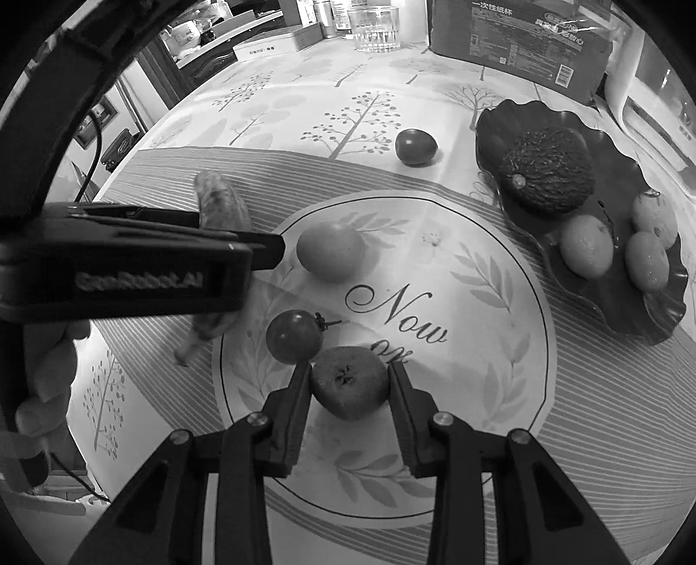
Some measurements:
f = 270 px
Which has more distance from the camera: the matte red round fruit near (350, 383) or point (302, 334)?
Point (302, 334).
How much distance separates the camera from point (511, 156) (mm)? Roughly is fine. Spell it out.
One hundred seventeen millimetres.
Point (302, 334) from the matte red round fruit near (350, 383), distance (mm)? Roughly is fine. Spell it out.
Thirty-five millimetres.
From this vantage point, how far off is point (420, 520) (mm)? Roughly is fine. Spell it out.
Ninety-eight millimetres.
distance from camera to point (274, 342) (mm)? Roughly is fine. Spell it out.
One hundred twenty-four millimetres.
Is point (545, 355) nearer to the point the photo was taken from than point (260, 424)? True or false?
False.
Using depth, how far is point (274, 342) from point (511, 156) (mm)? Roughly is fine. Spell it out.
One hundred sixty-eight millimetres.
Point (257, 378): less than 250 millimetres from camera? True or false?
True.
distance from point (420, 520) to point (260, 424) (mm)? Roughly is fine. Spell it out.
One hundred three millimetres.
